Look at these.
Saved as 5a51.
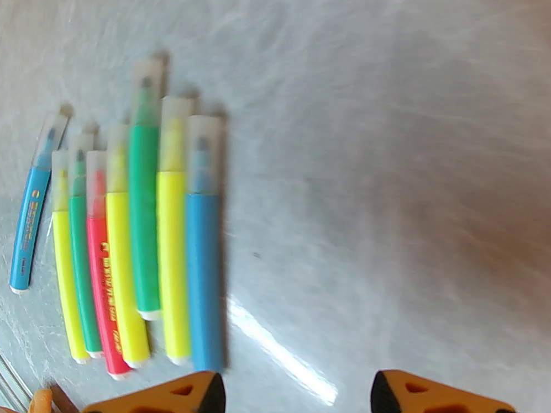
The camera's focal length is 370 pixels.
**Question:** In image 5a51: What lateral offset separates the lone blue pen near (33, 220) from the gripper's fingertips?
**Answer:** 16.8 cm to the left.

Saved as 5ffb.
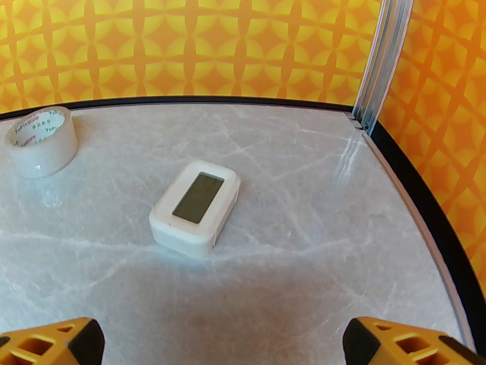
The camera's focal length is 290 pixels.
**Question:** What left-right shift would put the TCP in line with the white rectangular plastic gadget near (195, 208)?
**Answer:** 1.9 cm to the left.

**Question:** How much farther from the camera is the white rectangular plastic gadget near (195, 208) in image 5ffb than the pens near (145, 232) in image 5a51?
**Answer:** 6.0 cm.

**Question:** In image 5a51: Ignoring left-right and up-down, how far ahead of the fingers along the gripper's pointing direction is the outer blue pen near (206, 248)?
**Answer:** Approx. 7.8 cm.

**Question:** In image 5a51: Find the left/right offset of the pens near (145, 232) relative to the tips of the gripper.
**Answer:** 7.1 cm to the left.

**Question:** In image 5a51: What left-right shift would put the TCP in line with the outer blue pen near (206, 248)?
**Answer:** 3.9 cm to the left.

